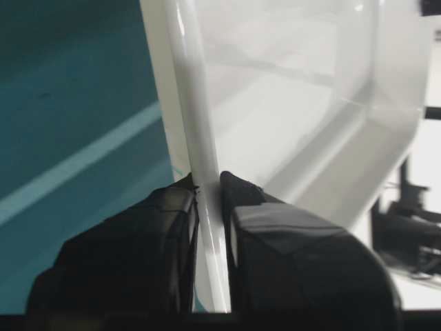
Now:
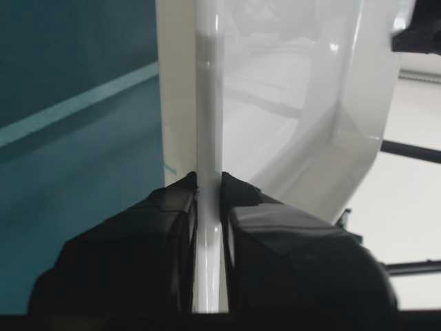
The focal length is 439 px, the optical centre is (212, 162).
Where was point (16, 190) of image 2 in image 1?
[101, 210]
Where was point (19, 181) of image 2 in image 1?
[103, 200]
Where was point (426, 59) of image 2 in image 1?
out of view
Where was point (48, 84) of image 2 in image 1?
[120, 95]
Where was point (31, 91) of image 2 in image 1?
[104, 104]
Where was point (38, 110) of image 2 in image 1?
[114, 124]
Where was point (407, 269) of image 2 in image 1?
out of view
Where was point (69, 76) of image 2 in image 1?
[140, 84]
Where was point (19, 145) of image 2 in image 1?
[99, 162]
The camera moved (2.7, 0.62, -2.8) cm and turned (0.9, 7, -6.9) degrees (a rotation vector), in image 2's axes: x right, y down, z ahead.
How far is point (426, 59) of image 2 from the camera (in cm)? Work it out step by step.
In image 1: out of view, so can't triangulate
Estimated depth: about 125.2 cm
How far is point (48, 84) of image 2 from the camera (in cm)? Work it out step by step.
In image 1: (120, 95)
Lens distortion: small
Without the rotation = (120, 95) rotated by (-0.9, -7, 6.9) degrees = (71, 86)
Disparity in x = 71 - 48 = 23 px
Pixels from centre = 71 - 212 = -141 px
Depth = (focal length * move right - pixels from centre * move ahead) / disparity = (439 * 2.7 - (-141) * (-2.8)) / 23 = (1185.3 - 394.8) / 23 = 790.5 / 23 = 34.4 cm
